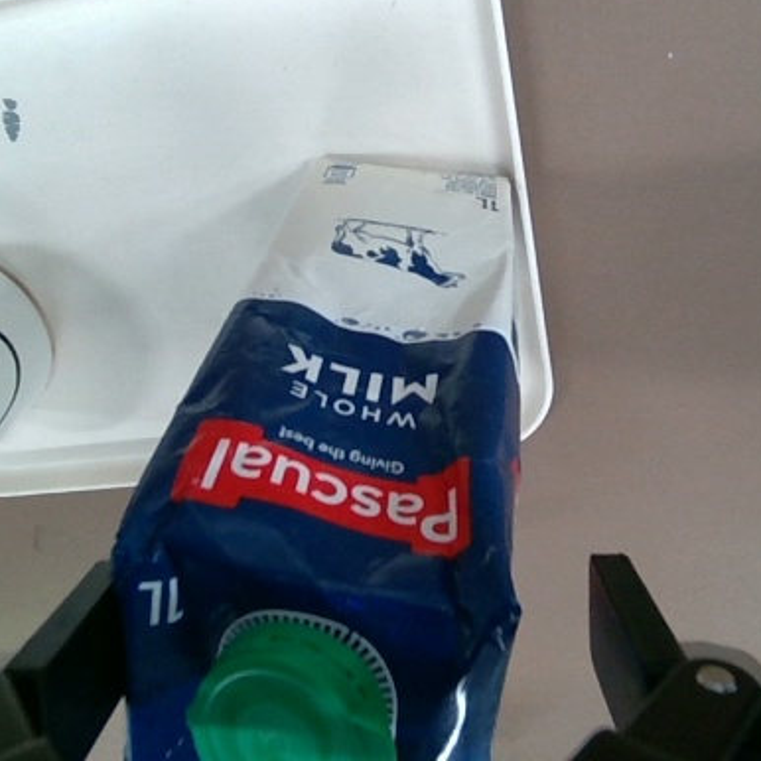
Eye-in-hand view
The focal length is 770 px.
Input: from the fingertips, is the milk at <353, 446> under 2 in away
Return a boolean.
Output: true
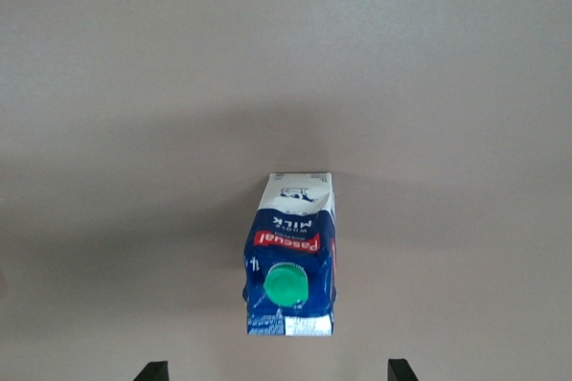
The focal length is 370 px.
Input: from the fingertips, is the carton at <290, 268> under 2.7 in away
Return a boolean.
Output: false
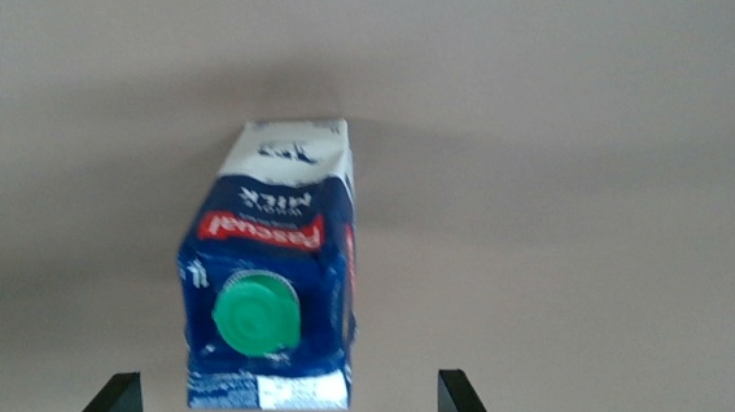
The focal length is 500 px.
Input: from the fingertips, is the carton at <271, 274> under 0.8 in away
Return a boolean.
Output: false
